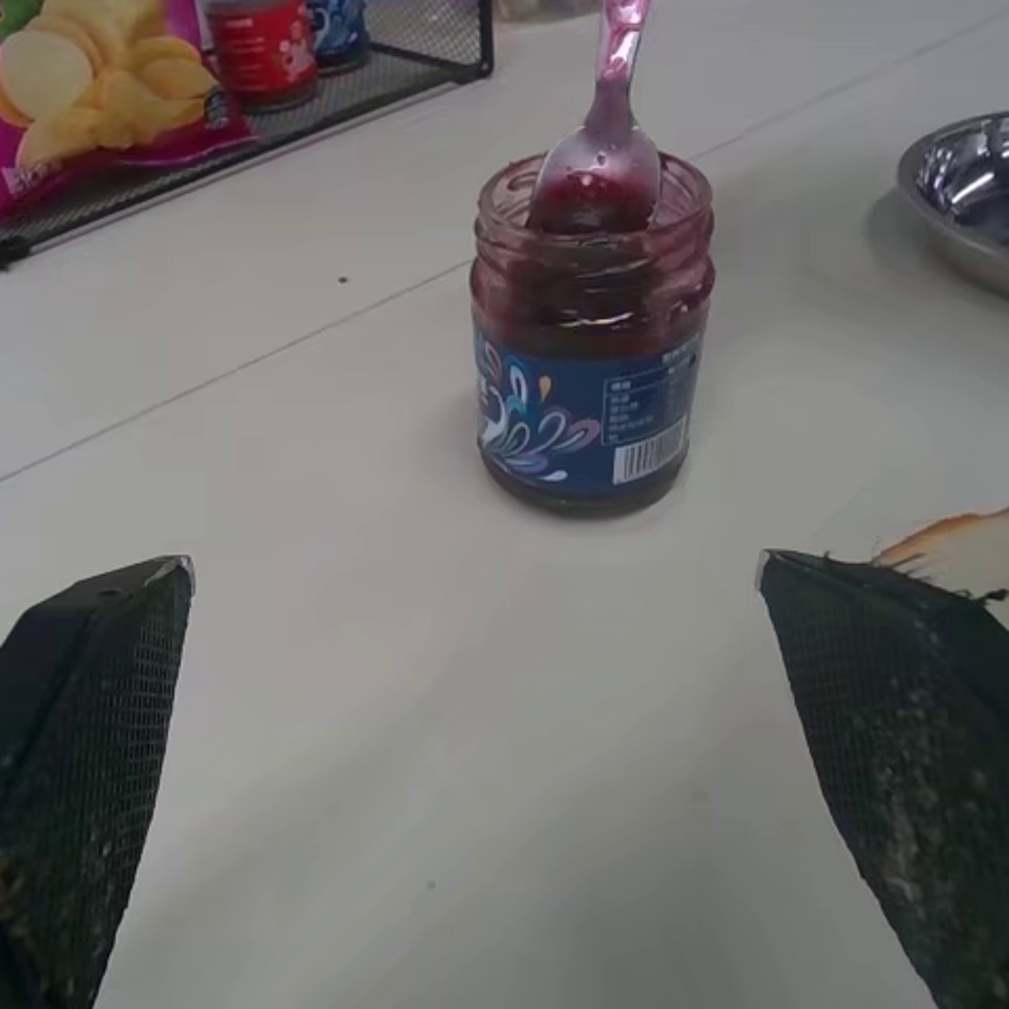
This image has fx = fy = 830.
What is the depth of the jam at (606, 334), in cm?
19.4
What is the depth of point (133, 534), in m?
0.24
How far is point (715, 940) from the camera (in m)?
0.14
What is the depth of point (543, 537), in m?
0.22
